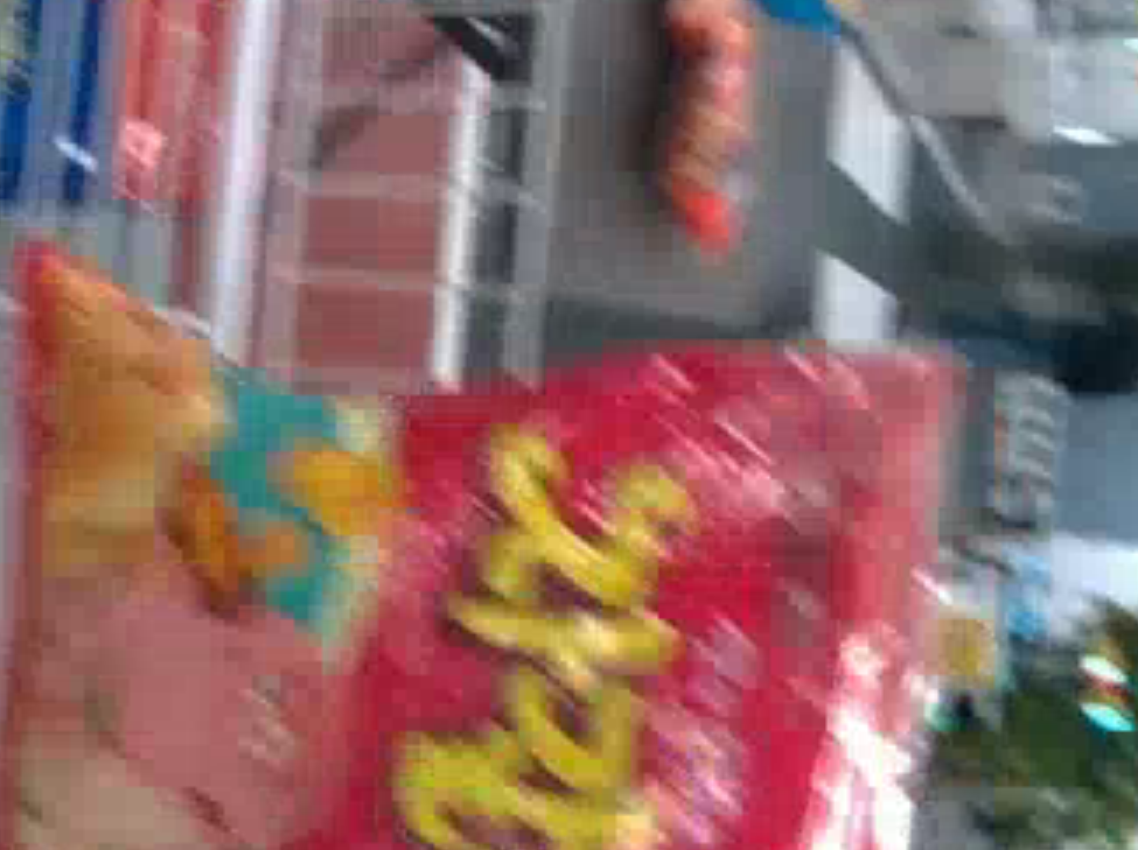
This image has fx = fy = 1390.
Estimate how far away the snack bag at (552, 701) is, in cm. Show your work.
Actual size: about 20.4 cm
Edge pixels: (11, 634), (914, 746)
Size in pixels = sqrt((914 - 11)^2 + (746 - 634)^2) = 910 px
Depth = focal length * actual size / size in pixels = 1390 * 20.4 / 910 = 31.2 cm
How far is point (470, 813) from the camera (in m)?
0.28
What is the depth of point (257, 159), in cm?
42.7
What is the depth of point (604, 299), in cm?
123.0
